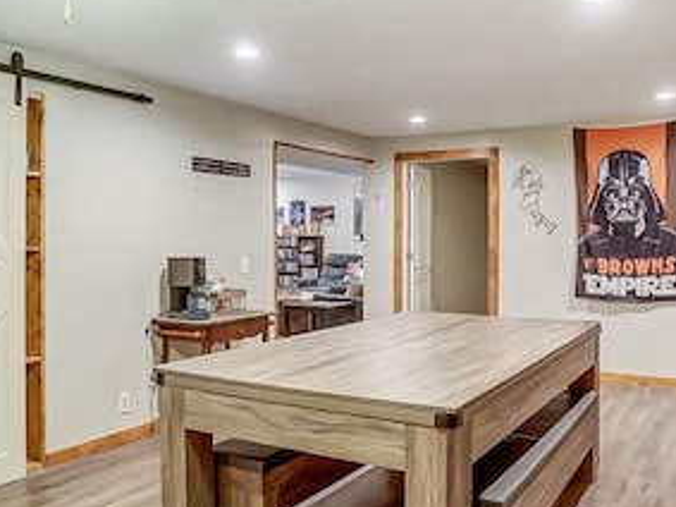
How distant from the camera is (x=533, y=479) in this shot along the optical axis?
2.27 meters

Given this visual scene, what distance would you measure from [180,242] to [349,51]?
1.82 metres

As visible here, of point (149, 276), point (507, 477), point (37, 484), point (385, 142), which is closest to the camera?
point (507, 477)

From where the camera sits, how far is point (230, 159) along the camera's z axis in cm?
500

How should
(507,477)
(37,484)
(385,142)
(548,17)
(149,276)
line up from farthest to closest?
1. (385,142)
2. (149,276)
3. (37,484)
4. (548,17)
5. (507,477)

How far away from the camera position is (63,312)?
389cm

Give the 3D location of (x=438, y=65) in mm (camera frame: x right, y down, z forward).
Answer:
(598, -1095, 3880)

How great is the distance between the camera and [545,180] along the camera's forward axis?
19.4 ft

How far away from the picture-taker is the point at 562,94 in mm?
4606

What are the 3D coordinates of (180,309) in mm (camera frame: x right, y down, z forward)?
(-1048, 382, 4523)

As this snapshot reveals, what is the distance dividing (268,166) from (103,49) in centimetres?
190

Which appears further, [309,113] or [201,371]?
[309,113]

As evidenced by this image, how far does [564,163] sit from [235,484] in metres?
4.45

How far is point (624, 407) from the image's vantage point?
4798 mm

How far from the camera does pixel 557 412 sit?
3.18 metres

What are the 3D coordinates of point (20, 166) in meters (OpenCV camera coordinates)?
(-1.69, -0.46, 3.65)

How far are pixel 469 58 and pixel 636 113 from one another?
2.30 m

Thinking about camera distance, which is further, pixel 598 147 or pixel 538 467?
pixel 598 147

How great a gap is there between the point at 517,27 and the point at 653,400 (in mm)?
3293

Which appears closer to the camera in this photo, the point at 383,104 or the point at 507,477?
the point at 507,477

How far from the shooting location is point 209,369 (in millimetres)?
2382

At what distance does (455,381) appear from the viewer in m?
2.16

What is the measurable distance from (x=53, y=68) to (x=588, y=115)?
399 centimetres
